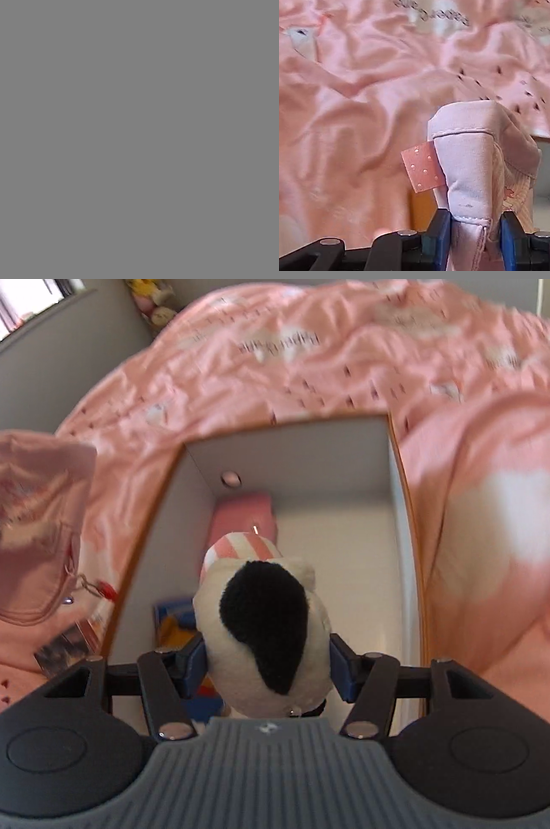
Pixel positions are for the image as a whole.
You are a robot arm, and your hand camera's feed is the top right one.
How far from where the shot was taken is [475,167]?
0.14 metres

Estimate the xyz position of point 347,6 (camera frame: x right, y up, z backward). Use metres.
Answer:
(-0.135, 0.241, -0.638)

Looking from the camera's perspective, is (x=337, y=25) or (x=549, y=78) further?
(x=549, y=78)

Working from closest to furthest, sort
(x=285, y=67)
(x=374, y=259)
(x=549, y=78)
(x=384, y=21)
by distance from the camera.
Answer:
(x=374, y=259) → (x=285, y=67) → (x=384, y=21) → (x=549, y=78)

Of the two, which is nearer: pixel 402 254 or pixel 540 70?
pixel 402 254

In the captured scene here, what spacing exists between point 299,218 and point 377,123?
0.543ft

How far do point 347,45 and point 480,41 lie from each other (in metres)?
0.29

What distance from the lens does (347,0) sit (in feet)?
2.12

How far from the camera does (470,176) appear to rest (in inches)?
5.57

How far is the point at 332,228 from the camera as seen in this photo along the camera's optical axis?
1.180 feet

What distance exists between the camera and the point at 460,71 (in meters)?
0.62

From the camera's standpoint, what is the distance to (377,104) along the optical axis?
479 millimetres

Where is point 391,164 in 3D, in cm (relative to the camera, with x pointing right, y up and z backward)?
(-2.9, -3.6, -44.2)

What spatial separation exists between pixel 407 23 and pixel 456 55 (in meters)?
0.12

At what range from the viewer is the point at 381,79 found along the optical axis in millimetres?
521

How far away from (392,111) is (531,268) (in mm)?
385

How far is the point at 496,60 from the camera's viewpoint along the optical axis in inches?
26.25

